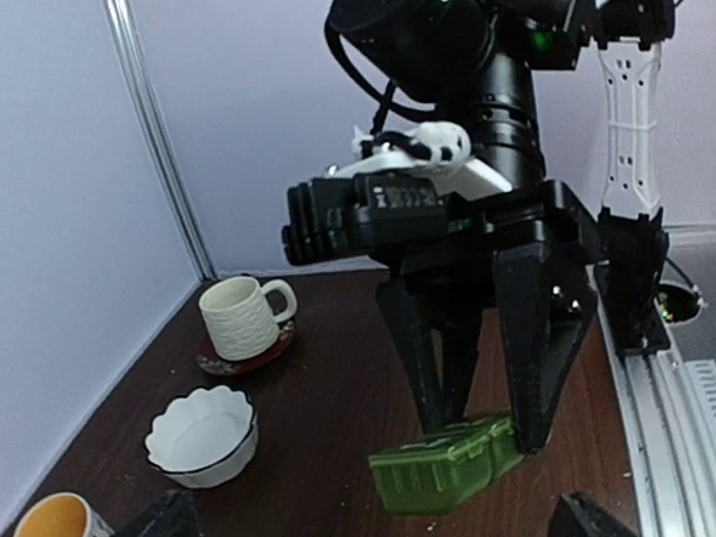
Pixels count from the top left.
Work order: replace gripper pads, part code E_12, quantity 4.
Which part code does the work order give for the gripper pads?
The work order gives the part code E_12.
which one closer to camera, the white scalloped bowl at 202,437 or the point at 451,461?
The point at 451,461
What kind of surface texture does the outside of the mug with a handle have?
Wavy, ridged lines
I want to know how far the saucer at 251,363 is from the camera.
About 25.1 in
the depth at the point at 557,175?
About 28.4 in
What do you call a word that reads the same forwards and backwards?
A palindrome
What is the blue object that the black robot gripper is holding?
The object held by the black gripper is green, not blue.
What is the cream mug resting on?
The cream mug is resting on a dark red saucer.
